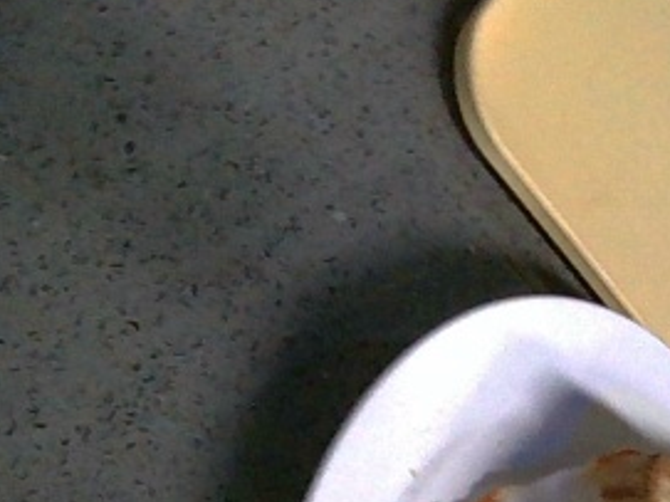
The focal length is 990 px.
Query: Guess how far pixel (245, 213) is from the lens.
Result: 9.6 in
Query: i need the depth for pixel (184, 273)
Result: 9.0 in
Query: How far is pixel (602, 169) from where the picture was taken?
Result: 13.4 in
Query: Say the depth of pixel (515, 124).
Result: 12.4 in
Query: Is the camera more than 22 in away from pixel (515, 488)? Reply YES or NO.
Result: NO
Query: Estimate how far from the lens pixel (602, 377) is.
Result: 10.9 in
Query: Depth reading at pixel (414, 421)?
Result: 8.9 in
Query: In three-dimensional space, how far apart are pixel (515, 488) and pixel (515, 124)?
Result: 4.6 in
